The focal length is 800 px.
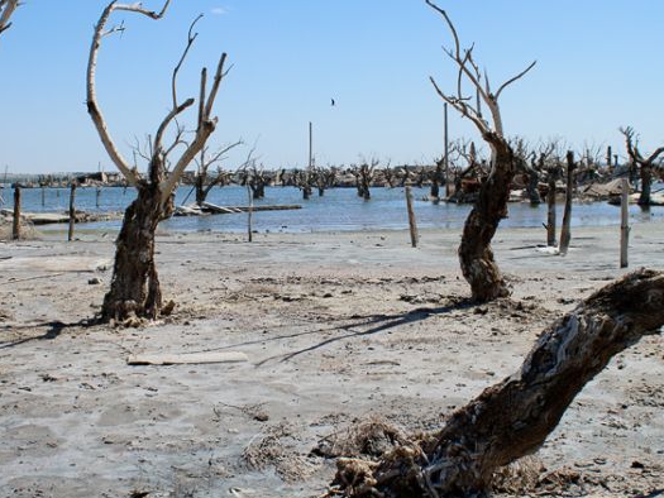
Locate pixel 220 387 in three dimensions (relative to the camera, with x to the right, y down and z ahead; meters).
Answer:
(-0.93, 1.15, 6.65)

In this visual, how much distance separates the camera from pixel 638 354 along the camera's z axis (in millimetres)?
7652

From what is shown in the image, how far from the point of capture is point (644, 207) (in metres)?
42.1

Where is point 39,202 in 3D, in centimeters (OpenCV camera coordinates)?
(-2633, -416, 7134)

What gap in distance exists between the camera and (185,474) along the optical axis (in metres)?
4.81

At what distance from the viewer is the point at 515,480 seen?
4.66 m

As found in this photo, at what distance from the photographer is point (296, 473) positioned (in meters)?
4.87

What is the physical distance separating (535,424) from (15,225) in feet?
72.5

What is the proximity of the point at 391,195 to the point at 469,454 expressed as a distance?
6655 cm

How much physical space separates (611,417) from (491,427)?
195 cm

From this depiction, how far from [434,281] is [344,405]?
23.3ft

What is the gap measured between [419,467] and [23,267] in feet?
39.5

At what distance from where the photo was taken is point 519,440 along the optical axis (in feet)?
14.3

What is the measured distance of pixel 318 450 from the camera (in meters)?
5.18

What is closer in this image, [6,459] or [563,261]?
[6,459]

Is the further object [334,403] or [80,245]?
[80,245]

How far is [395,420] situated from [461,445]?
151 centimetres

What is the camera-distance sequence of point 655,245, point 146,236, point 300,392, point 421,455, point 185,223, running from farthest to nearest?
point 185,223 → point 655,245 → point 146,236 → point 300,392 → point 421,455

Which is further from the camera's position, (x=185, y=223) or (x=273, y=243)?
(x=185, y=223)

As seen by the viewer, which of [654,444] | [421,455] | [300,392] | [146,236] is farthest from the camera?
[146,236]

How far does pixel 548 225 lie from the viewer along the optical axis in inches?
754

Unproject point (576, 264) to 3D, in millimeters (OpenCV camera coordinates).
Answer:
(4665, 301, 15346)

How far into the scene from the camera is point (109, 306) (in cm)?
936
